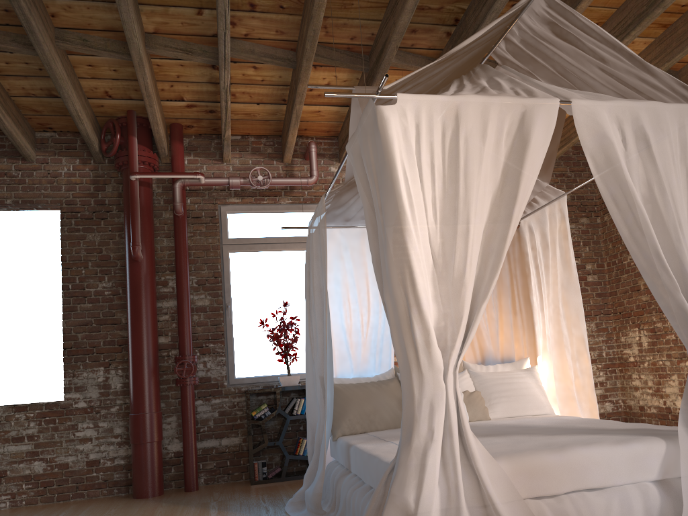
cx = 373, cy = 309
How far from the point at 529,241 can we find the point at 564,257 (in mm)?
575

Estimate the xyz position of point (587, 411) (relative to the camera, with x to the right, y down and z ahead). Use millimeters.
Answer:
(1569, 748, 4336)

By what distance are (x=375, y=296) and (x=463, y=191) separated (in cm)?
224

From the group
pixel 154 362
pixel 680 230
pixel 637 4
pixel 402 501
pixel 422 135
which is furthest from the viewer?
pixel 154 362

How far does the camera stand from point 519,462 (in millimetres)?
2634

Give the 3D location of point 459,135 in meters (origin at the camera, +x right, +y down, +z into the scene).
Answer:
(0.37, -0.75, 2.56)

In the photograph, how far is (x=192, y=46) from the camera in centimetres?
440

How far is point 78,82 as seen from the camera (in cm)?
471

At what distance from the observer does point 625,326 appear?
6445mm

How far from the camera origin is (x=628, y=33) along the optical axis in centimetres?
436

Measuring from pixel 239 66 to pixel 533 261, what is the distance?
2874 mm

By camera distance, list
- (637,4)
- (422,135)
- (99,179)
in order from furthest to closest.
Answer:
(99,179), (637,4), (422,135)

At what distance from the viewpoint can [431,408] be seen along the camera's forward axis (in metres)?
2.40

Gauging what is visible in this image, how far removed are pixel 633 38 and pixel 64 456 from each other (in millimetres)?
5762

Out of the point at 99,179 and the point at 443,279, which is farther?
the point at 99,179

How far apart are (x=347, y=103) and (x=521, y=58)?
8.20 feet

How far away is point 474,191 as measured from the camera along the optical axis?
2.55 metres

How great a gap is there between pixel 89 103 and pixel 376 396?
11.5ft

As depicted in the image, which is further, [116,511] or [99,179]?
[99,179]

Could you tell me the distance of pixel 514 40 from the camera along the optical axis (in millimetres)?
3242

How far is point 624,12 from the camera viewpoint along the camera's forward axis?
439cm

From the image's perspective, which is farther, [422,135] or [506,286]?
[506,286]

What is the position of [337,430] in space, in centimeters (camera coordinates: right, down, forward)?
(-25, 85, 418)
